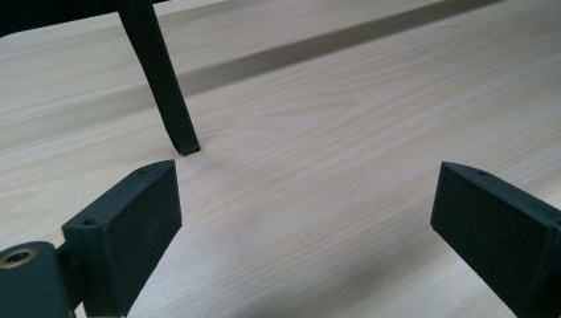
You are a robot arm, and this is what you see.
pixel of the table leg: (162, 80)
